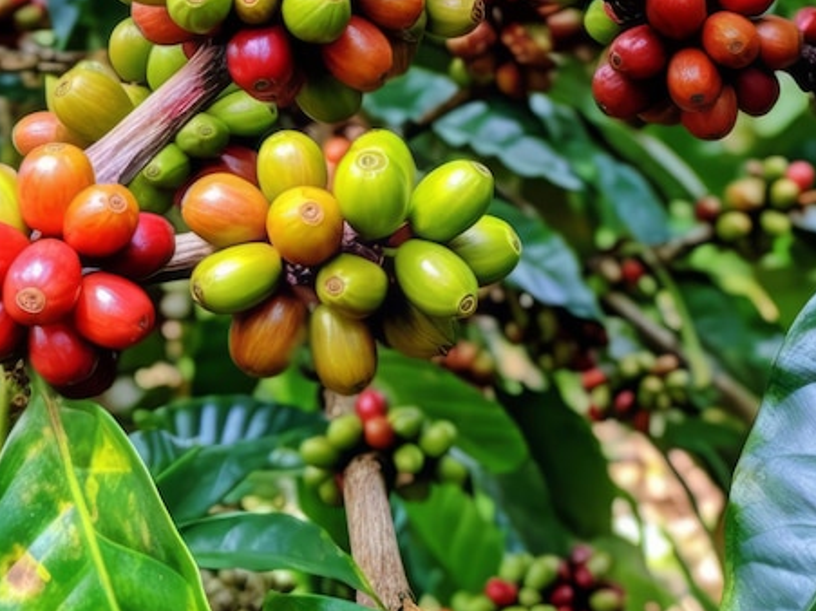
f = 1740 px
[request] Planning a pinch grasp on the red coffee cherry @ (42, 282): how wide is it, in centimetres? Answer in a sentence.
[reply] The physical width of the red coffee cherry @ (42, 282) comes out to 1.4 cm.
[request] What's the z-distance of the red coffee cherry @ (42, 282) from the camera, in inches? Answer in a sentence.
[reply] The distance from the camera to the red coffee cherry @ (42, 282) is 10.7 in.
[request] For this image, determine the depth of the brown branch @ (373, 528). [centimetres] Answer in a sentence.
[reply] The brown branch @ (373, 528) appears at a camera distance of 35.6 cm.
